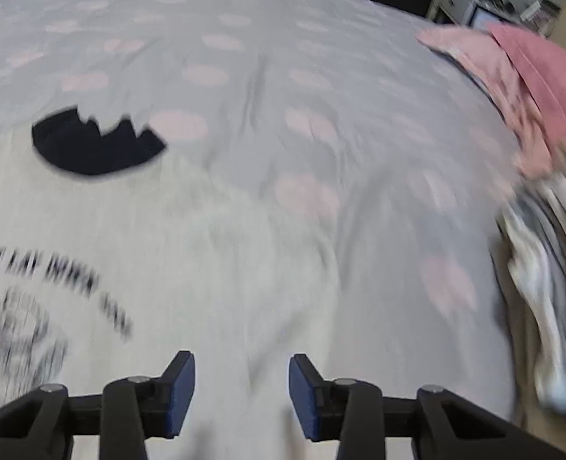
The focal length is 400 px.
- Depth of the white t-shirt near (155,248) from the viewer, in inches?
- Around 13.3 in
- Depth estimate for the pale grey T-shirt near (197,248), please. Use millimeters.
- Around 354 mm
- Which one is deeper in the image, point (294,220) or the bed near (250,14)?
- The bed near (250,14)
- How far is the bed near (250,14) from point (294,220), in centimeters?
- Around 65.4 cm
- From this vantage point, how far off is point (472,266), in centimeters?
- Around 42.9 cm
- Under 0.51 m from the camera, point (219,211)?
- Yes
